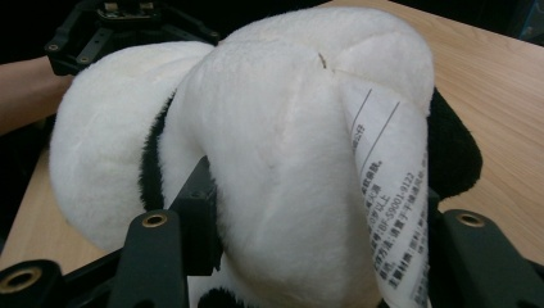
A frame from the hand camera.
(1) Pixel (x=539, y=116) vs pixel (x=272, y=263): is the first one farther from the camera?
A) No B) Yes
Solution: B
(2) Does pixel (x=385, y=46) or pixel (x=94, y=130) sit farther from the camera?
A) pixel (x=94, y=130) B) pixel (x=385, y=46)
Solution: A
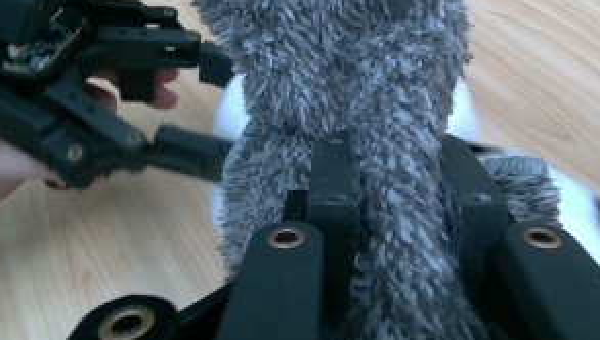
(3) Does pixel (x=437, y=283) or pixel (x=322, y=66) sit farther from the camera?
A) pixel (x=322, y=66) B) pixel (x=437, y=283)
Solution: A
